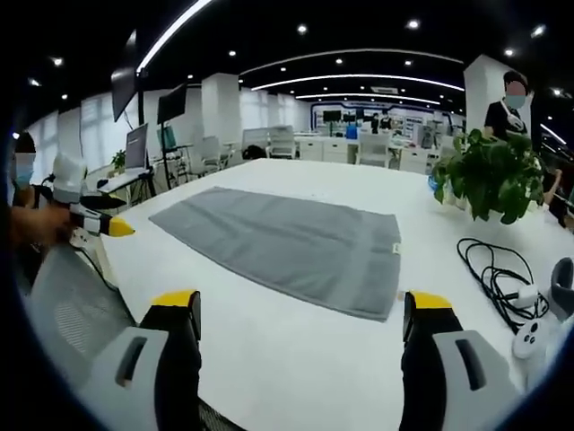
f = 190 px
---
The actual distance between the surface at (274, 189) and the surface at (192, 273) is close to 0.47 m.
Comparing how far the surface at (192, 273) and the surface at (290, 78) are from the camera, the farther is the surface at (290, 78).
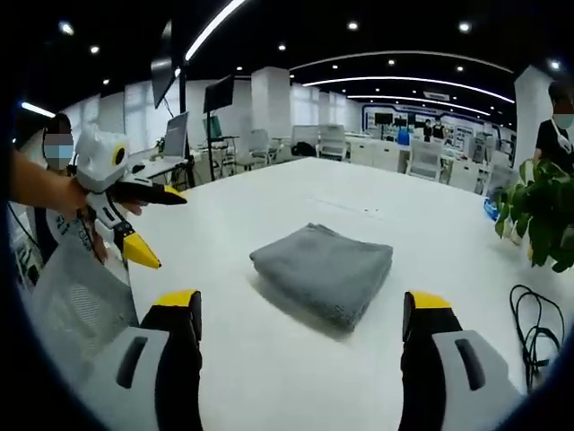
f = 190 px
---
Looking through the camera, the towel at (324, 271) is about 0.26 m away.
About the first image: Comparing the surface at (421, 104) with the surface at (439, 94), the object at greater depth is the surface at (421, 104).
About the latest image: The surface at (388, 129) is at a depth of 5.02 m.
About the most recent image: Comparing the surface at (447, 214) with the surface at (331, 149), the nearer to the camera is the surface at (447, 214).
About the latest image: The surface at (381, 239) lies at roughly 0.39 m from the camera.
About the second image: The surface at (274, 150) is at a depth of 3.65 m.
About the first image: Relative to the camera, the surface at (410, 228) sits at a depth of 0.41 m.
